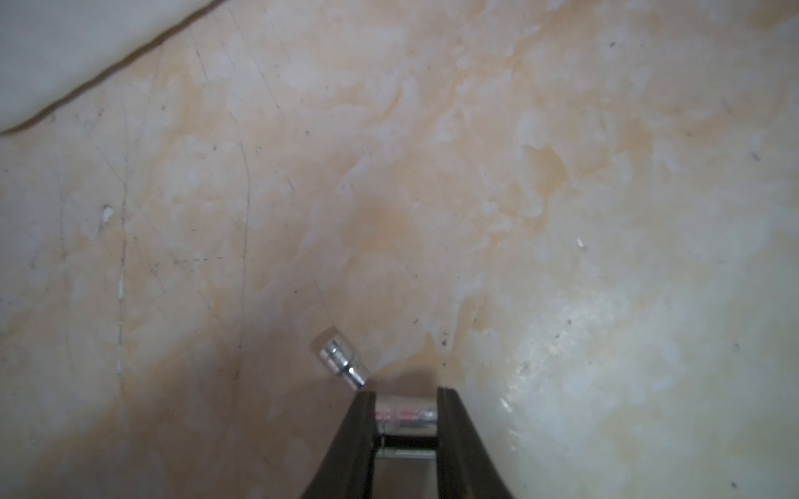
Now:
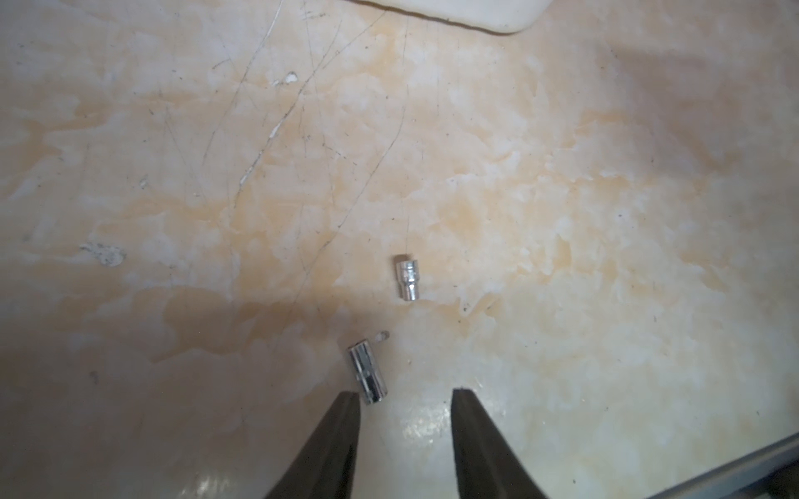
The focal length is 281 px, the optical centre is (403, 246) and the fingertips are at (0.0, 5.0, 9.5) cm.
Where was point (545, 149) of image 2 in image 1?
[447, 43]
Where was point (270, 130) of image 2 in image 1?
[116, 289]
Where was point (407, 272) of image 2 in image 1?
[333, 358]
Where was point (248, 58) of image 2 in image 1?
[57, 227]
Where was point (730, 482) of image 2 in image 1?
out of view
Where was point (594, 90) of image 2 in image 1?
out of view
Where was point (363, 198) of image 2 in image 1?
[250, 292]
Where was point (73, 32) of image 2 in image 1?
out of view
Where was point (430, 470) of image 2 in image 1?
out of view
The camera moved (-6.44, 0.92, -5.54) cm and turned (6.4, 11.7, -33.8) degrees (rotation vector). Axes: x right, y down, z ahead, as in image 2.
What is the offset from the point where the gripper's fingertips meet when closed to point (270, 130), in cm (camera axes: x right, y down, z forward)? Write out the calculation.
Match in image 1: (116, 289)
Lens distortion: small
With the camera's turn undone = (116, 289) rotated by (-6.4, -11.7, 33.8) degrees = (-2, 102)
Parallax in x = -2 - 270 = -272 px
Pixels from centre = -2 - 403 = -405 px
Depth = (focal length · move right - pixels from centre · move ahead) / parallax = (281 · (-6.44) - (-405) · (-5.54)) / (-272) = (-1809.64 - 2243.7) / (-272) = -4053.34 / (-272) = 14.9 cm
Right of the camera ≈ -7.0 cm
Down from the camera ≈ -5.8 cm
Offset = (right, down, depth) - fingertips = (-7.0, -5.8, 14.9) - (0.0, 5.0, 9.5) = (-7.0, -10.8, 5.4) cm
If I closed now, would that point be between the fingertips? no
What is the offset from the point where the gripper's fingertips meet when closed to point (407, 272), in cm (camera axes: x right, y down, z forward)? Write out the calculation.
Match in image 1: (333, 358)
Lens distortion: small
With the camera's turn undone = (333, 358) rotated by (-6.4, -11.7, 33.8) degrees = (196, 322)
Parallax in x = 196 - 407 = -211 px
Pixels from centre = 196 - 403 = -207 px
Depth = (focal length · move right - pixels from centre · move ahead) / parallax = (281 · (-6.44) - (-207) · (-5.54)) / (-211) = (-1809.64 - 1146.78) / (-211) = -2956.42 / (-211) = 14.0 cm
Right of the camera = (x - centre x) · depth / focal length = (407 - 403) · 14.0 / 281 = 0.2 cm
Down from the camera = (y - centre y) · depth / focal length = (272 - 246) · 14.0 / 281 = 1.3 cm
Offset = (right, down, depth) - fingertips = (0.2, 1.3, 14.0) - (0.0, 5.0, 9.5) = (0.2, -3.7, 4.5) cm
If I closed now, would that point be between the fingertips? no
